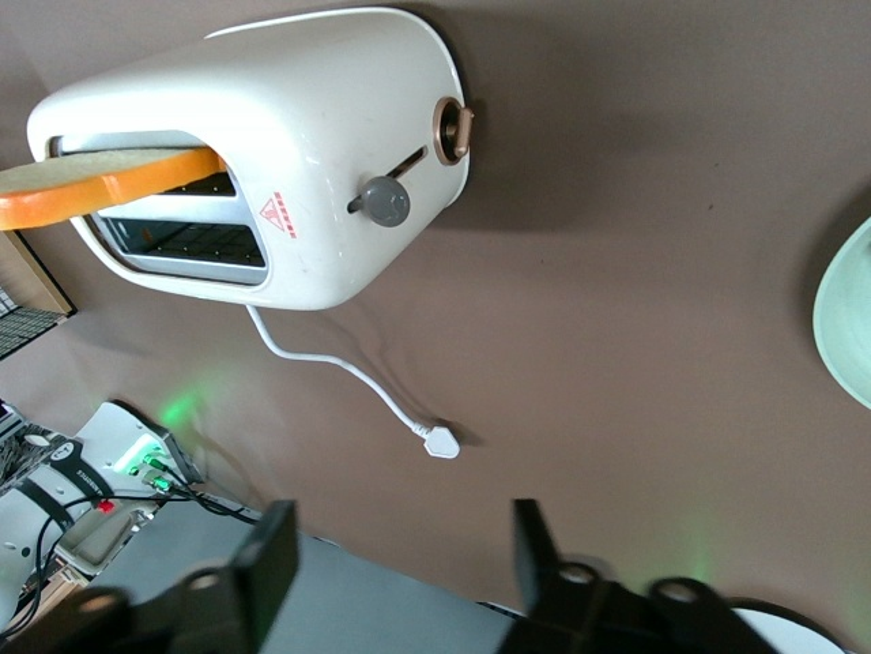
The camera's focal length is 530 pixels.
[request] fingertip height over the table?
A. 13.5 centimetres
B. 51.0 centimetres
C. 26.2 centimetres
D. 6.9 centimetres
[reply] C.
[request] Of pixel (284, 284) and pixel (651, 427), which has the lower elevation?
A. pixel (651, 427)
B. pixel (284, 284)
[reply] A.
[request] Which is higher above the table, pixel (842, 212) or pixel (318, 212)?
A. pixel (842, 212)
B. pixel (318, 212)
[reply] B.
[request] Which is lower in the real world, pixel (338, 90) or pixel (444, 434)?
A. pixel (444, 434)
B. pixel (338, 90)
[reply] A.
